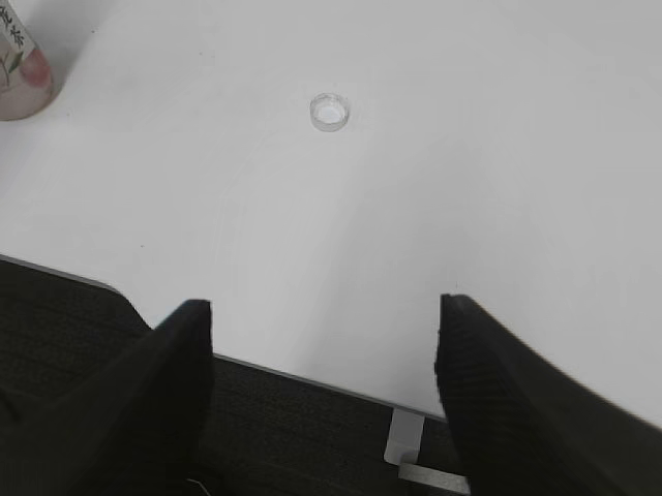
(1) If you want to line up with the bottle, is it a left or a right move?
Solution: left
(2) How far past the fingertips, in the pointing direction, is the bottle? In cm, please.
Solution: 29.5
